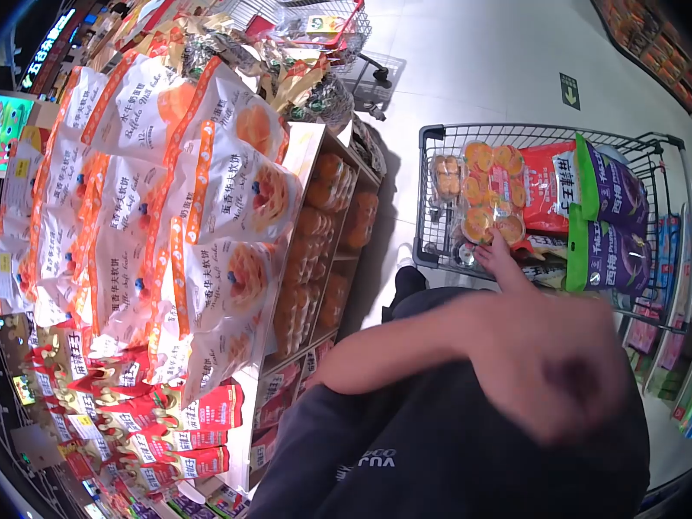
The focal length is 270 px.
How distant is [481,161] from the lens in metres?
0.578

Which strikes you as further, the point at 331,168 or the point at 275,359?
the point at 275,359

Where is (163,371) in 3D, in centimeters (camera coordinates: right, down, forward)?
(-48.4, 29.4, 53.5)

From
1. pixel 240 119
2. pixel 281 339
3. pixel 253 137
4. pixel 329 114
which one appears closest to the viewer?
pixel 240 119

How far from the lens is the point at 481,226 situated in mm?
589

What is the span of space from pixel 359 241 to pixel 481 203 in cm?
71.8

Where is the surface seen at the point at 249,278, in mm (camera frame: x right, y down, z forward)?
(-231, 45, 607)

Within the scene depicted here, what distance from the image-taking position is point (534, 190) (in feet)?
1.794

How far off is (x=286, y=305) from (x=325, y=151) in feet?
1.680

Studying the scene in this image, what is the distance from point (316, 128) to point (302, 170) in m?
0.129

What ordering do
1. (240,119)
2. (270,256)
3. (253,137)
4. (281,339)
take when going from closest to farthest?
(240,119) < (253,137) < (270,256) < (281,339)

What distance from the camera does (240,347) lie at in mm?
607

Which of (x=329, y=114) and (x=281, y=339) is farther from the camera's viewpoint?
(x=281, y=339)

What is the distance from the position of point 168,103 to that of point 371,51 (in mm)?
1520

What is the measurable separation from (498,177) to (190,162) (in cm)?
72.4

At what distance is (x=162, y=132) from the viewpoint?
41.3 centimetres

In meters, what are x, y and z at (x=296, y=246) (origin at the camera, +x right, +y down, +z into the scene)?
(-0.156, -0.041, 0.824)

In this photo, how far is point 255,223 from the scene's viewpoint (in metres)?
0.578

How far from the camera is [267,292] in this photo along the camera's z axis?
0.682 m

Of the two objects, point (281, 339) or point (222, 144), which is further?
point (281, 339)

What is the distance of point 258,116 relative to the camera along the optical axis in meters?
0.580

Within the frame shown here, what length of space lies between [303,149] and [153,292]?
530 mm

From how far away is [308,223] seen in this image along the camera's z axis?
32.47 inches
